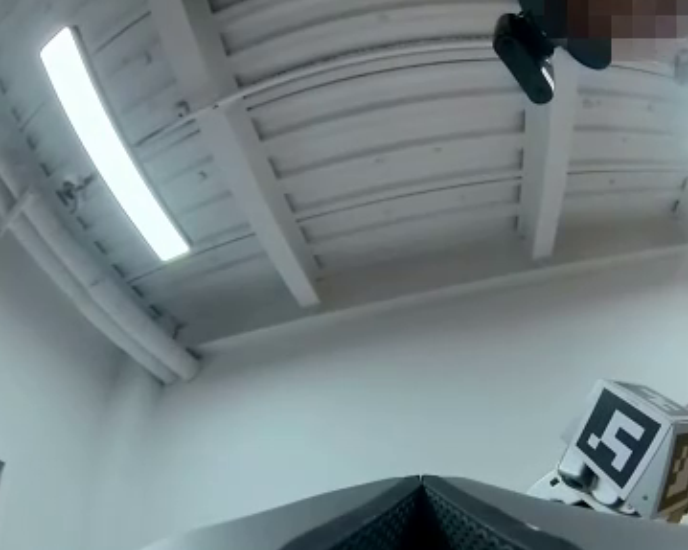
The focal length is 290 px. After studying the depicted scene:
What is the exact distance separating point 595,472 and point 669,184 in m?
3.012

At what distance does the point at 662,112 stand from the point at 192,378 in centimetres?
415.4

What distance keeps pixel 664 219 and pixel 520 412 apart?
239.0 centimetres

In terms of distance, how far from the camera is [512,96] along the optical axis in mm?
1430

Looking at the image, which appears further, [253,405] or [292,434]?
[253,405]

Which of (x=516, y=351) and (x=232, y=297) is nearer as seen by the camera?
(x=516, y=351)

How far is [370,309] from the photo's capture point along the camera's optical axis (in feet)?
6.685

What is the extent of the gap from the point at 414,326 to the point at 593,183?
1.744m

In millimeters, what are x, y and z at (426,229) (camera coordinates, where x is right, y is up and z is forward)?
(586, 349, 2069)

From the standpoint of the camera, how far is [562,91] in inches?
43.25

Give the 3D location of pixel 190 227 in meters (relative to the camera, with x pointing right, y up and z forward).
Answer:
(-1.137, 0.369, 2.174)

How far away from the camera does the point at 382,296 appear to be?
203.5cm

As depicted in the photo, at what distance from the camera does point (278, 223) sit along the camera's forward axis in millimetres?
1789

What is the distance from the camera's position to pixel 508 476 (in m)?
0.990

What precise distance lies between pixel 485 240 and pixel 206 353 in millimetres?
2486

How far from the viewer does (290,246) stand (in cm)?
188.0

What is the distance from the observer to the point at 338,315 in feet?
6.872

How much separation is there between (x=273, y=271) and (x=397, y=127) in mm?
1412

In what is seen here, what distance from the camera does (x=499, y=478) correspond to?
1004 millimetres

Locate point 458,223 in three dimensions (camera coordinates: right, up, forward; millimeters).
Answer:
(816, 400, 2007)

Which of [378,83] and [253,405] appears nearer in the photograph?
[378,83]
